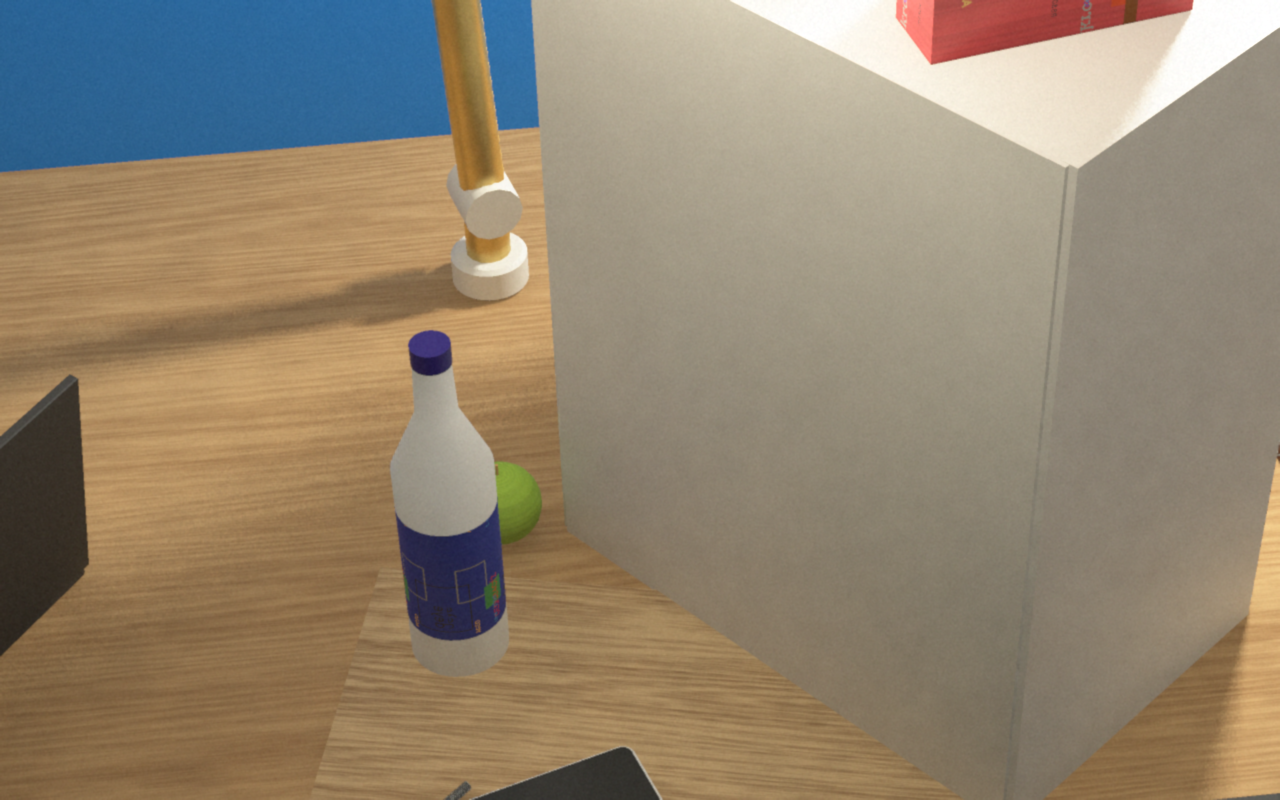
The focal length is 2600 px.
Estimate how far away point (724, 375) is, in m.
1.843
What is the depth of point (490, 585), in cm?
195.0
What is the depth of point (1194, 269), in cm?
166.4
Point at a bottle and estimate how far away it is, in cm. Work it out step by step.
Location: (448, 524)
Opposite edges: (395, 509), (496, 497)
Apparent span = sqrt((496 - 395)^2 + (509 - 497)^2) = 102 px
Actual span: about 7.4 cm
Depth = focal length * actual span / apparent span = 2600 * 7.4 / 102 = 188.6 cm
